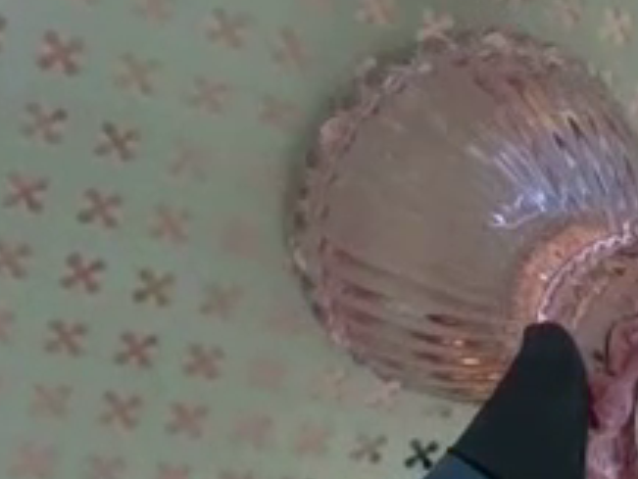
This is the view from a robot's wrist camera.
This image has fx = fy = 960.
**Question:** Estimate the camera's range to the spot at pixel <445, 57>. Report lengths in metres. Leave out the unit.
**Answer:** 0.167

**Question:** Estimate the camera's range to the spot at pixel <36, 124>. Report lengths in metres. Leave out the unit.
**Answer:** 0.164

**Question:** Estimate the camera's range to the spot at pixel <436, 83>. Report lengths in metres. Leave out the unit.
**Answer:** 0.163

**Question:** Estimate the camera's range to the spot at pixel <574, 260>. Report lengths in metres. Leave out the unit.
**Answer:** 0.133

